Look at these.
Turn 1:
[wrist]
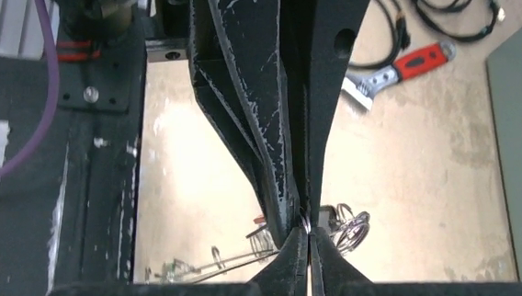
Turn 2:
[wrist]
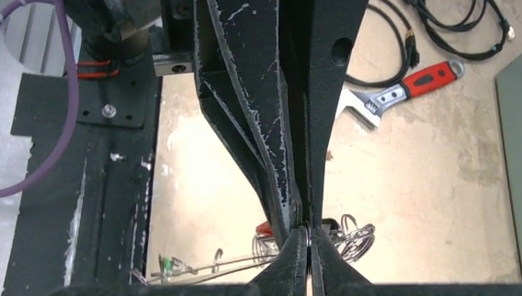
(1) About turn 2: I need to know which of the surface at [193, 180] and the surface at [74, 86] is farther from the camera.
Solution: The surface at [193, 180].
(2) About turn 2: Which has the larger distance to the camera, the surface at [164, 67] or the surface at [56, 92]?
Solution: The surface at [56, 92].
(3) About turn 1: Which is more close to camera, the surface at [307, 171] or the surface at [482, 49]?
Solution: The surface at [307, 171].
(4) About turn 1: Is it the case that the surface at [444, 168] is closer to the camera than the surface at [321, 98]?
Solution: No.
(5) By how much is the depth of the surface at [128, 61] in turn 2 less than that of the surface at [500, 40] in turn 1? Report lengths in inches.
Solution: 7.4 inches.
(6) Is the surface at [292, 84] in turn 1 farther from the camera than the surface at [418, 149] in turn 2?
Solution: No.
